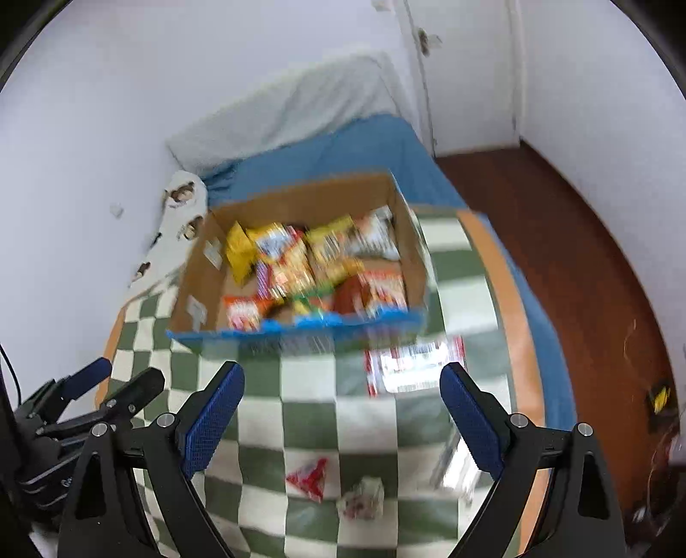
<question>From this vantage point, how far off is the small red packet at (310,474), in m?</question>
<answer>I'd estimate 0.292 m.</answer>
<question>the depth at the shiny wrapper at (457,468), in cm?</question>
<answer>I'd estimate 25.2 cm.</answer>
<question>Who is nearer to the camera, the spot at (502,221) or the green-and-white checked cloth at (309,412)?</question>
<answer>I'd say the green-and-white checked cloth at (309,412).</answer>
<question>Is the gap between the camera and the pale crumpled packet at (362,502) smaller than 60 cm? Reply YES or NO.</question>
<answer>YES</answer>
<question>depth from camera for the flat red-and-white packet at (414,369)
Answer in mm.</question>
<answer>Roughly 328 mm from the viewpoint.</answer>
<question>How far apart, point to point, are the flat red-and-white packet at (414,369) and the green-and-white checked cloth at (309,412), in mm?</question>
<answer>It's about 151 mm.</answer>
